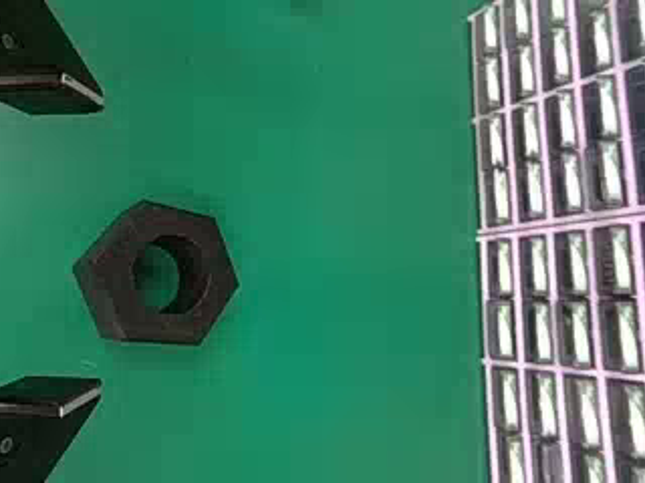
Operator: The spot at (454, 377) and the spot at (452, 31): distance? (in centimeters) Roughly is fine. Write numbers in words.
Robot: Forty-seven centimetres.
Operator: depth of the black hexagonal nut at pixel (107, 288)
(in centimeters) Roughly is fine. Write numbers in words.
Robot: Twenty-four centimetres.
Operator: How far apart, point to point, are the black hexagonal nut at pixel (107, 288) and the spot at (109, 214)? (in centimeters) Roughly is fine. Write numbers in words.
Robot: Seven centimetres.
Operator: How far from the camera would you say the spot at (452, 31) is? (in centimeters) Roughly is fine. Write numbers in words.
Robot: Sixty-two centimetres.
